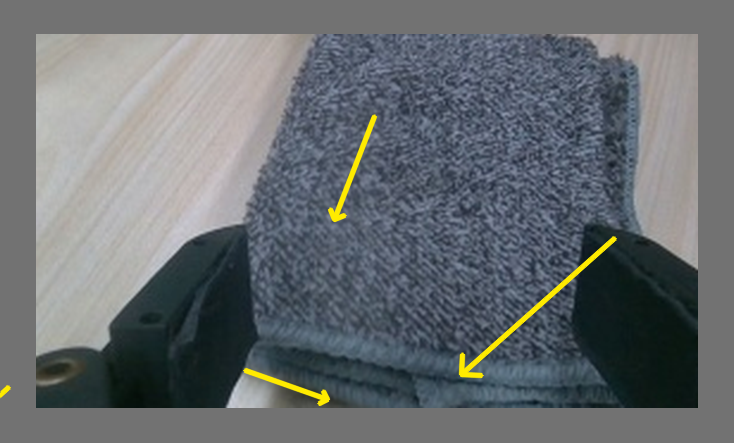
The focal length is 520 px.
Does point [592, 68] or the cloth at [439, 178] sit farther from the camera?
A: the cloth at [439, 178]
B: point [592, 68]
B
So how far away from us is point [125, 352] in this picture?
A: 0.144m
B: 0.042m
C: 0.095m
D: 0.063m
D
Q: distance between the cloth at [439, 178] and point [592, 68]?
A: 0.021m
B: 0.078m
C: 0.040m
B
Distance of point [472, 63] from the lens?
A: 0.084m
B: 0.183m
B
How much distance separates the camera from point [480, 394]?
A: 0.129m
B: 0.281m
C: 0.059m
A
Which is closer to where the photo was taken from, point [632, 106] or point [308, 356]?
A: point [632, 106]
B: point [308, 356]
B
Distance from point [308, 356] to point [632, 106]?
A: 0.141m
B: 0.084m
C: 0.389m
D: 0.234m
A
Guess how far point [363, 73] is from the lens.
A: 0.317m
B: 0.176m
B
